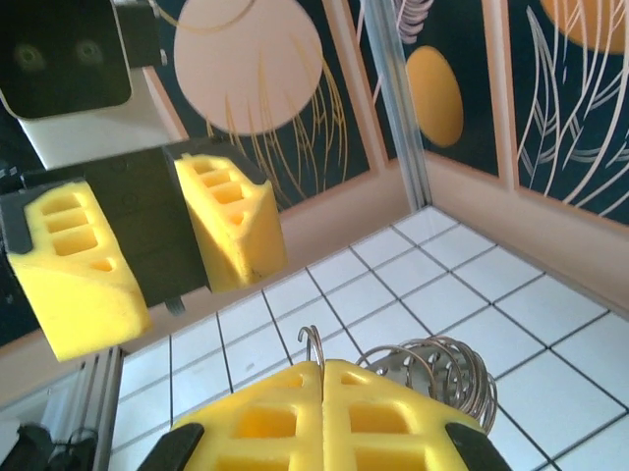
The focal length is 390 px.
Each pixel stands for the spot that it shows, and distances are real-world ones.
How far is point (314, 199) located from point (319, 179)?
44mm

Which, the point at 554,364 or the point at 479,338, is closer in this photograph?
the point at 554,364

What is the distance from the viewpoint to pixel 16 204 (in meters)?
0.12

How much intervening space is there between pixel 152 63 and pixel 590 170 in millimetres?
500

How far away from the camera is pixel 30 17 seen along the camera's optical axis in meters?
0.12

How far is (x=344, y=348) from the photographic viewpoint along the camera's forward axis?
1.937ft

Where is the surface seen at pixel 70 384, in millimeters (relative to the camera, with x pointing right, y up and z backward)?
(-469, -278, -738)

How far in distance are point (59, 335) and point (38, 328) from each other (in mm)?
777

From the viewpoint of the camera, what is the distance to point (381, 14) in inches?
26.70

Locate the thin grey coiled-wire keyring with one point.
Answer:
(442, 378)

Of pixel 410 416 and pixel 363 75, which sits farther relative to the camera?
pixel 363 75

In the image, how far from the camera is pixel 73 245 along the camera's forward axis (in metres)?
0.11

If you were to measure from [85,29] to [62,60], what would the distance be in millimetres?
13

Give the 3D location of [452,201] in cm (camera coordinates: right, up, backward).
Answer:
(28.1, 7.7, -78.7)

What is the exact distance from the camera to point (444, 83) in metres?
0.64

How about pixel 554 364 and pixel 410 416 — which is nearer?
pixel 410 416

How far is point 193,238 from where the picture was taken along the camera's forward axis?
0.583 ft

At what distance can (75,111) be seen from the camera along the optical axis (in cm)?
14.4
